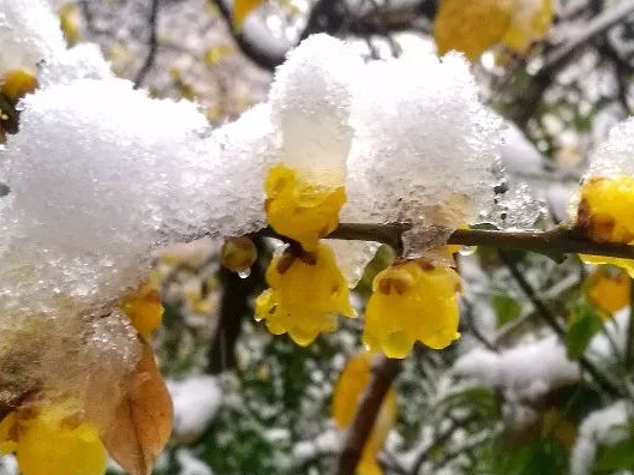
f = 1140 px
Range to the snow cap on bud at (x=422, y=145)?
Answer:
8.2 inches
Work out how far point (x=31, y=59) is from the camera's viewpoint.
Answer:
9.7 inches
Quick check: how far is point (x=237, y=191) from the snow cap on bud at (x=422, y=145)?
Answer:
1.4 inches
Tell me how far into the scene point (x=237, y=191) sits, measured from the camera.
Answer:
8.2 inches
